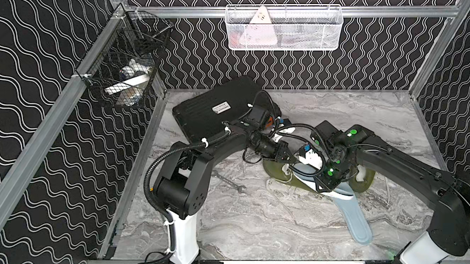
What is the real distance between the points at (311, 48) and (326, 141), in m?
0.41
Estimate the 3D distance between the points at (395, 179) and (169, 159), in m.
0.45
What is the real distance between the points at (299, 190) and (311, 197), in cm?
4.9
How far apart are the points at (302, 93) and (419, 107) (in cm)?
54.8
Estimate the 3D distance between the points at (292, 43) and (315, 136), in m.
0.39
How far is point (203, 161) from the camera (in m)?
0.52
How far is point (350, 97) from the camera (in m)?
1.21
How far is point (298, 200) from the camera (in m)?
0.91
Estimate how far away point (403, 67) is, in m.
1.17
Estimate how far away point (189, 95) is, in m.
1.22
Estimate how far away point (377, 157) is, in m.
0.55
